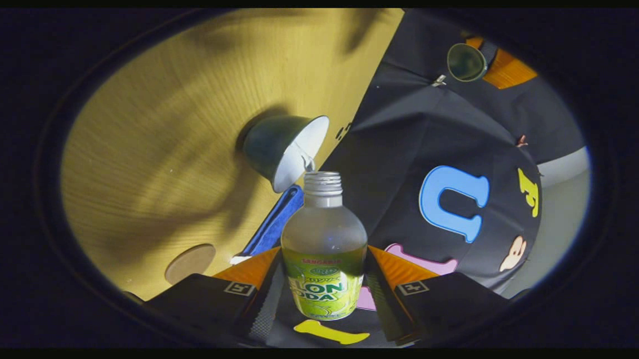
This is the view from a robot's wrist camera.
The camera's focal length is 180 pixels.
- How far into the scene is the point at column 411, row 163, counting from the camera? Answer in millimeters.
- It's roughly 523 mm from the lens.
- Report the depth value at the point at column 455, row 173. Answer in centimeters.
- 45 cm or so.
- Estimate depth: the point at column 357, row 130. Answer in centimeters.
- Roughly 58 cm.
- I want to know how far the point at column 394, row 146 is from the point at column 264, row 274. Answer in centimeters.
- 56 cm or so.
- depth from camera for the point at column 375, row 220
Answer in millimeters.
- I'd estimate 633 mm.
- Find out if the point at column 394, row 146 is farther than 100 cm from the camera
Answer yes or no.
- No
